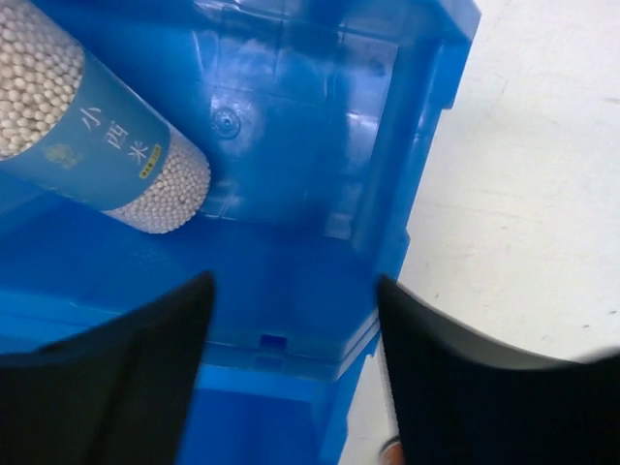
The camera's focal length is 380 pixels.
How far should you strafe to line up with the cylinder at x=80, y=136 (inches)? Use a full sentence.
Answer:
Relative to the jaws, the side-to-side position of the cylinder is 3.3 inches left.
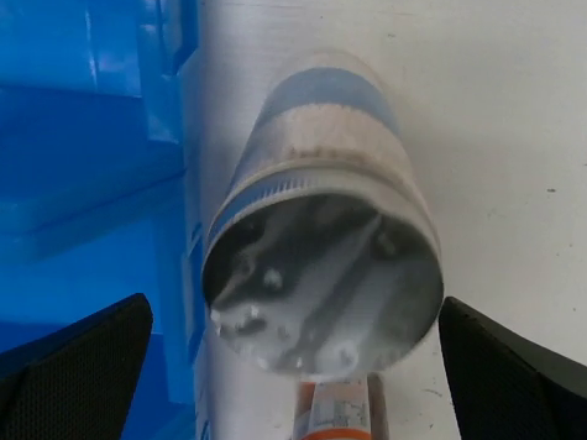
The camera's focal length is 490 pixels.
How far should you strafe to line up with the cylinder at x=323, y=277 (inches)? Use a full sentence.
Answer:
Relative to the jaws, the side-to-side position of the cylinder at x=323, y=277 is 0.3 inches right.
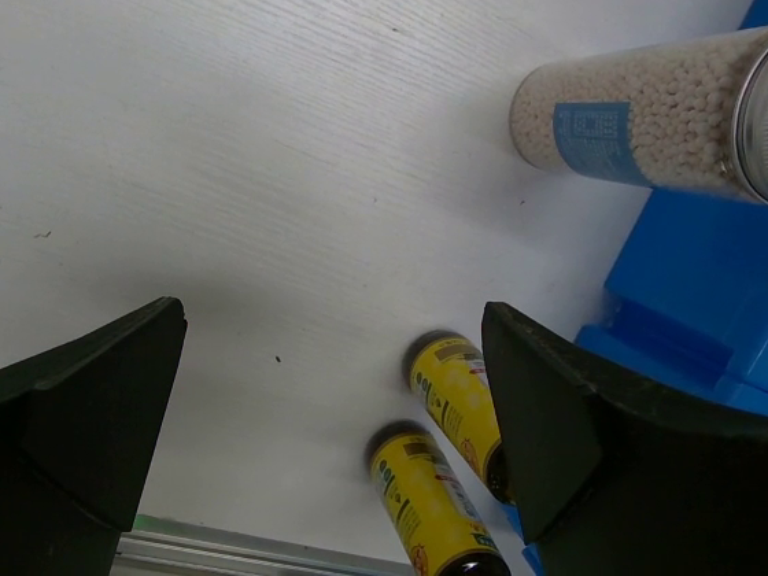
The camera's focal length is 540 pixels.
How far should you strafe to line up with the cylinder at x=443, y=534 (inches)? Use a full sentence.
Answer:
Relative to the jaws, the side-to-side position of the cylinder at x=443, y=534 is 1.9 inches right.
